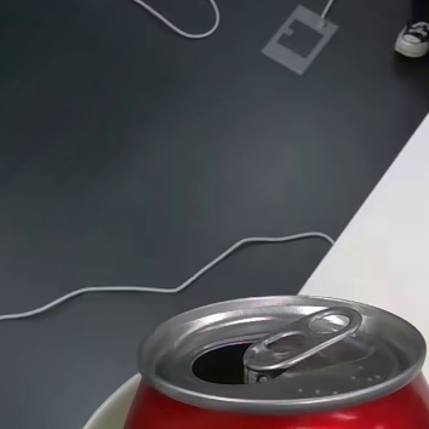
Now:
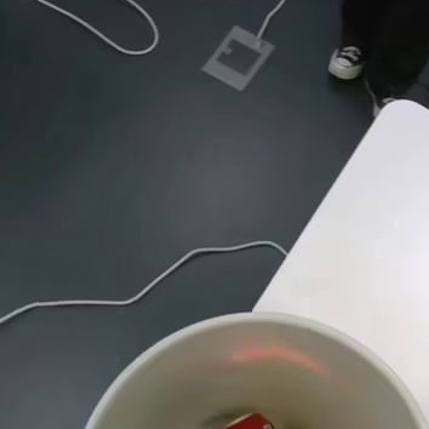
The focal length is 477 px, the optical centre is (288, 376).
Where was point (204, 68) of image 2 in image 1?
[263, 50]
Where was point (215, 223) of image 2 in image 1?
[266, 212]
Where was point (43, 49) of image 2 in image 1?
[107, 34]
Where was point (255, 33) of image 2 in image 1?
[318, 13]
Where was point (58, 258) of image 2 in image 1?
[111, 244]
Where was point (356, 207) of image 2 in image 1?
[404, 203]
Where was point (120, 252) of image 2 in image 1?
[170, 239]
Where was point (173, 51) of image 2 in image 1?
[234, 34]
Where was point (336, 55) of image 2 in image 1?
[403, 32]
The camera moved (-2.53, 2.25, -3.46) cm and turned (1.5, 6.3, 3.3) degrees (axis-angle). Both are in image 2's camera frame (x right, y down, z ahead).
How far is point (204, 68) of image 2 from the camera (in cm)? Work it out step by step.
Same point in image 1: (263, 50)
Lens distortion: too large to triangulate
Depth ≈ 148.3 cm
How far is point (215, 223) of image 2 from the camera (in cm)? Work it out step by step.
Same point in image 1: (266, 212)
Lens distortion: small
Corrected for the turn = (266, 212) rotated by (-1.5, -6.3, -3.3) degrees = (204, 227)
Disparity in x = 204 − 215 = -11 px
Pixels from centre = 204 − 288 = -84 px
Depth = (focal length × move right − pixels from centre × move ahead) ÷ disparity = (477 × (-2.53) − (-84) × (-3.46)) ÷ (-11) = (-1206.81 − 290.64) ÷ (-11) = -1497.45 ÷ (-11) = 136.1 cm
